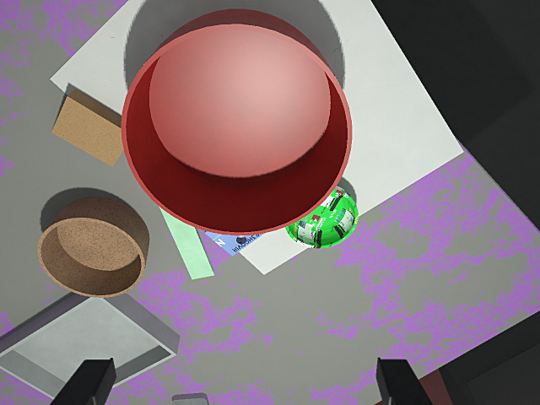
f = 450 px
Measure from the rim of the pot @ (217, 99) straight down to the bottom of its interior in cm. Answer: 9.4 centimetres
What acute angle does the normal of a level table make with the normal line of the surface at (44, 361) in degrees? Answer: 0°
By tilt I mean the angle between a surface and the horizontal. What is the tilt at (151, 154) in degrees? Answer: 87°
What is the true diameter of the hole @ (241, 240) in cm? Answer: 1.5 centimetres
